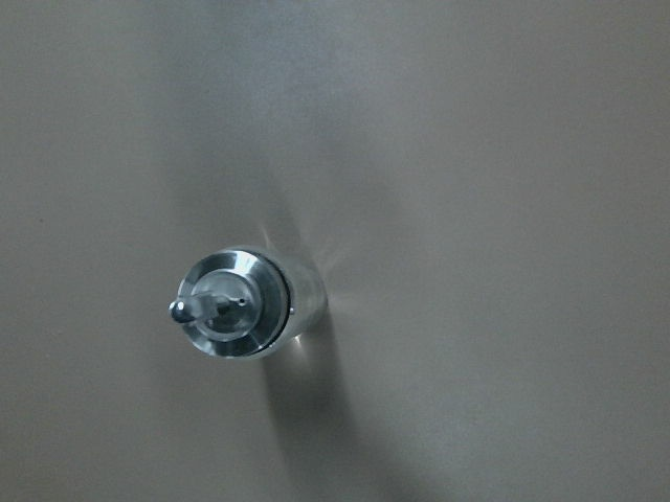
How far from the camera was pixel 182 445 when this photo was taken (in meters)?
0.385

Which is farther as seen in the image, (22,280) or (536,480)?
(22,280)

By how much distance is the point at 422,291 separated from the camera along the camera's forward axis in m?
0.381

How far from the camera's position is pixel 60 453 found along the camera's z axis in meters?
0.389

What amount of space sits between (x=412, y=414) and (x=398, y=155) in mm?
205

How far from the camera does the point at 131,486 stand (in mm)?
385

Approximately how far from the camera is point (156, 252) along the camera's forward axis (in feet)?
1.287

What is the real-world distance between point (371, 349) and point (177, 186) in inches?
8.03

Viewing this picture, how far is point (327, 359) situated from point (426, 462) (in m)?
0.111

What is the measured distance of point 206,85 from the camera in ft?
1.299

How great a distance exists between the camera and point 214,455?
1.258ft

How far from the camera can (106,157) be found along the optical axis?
1.304ft

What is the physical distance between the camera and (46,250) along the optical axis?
396mm

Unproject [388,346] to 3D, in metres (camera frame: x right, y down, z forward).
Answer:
(0.041, 0.077, 0.381)

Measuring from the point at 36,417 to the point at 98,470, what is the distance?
0.219 feet

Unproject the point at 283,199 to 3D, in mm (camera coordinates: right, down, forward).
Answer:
(-43, -40, 389)

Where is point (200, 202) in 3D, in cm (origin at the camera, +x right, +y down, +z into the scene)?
(-11.0, -3.8, 39.2)

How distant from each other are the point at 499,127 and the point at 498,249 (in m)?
0.097

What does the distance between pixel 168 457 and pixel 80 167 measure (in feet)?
0.807
